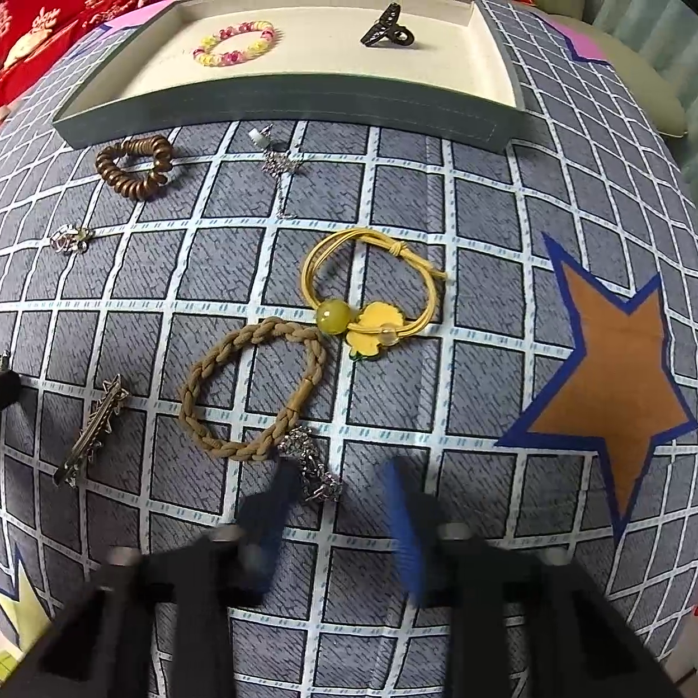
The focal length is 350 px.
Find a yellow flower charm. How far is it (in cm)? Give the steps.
Location: (379, 314)
Edge pixels: (357, 358), (393, 305)
Size in pixels = √((393 - 357)² + (358 - 305)²) = 64 px
Real size ≈ 2.5 cm
Distance = focal length × real size / size in pixels = 350 × 2.5 / 64 = 13.7 cm
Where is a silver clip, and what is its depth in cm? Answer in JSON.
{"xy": [99, 420], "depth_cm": 12.3}
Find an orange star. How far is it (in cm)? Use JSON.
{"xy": [612, 400], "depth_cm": 12.9}
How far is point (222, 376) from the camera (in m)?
0.131
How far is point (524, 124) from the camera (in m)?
0.148
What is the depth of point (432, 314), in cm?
12.2
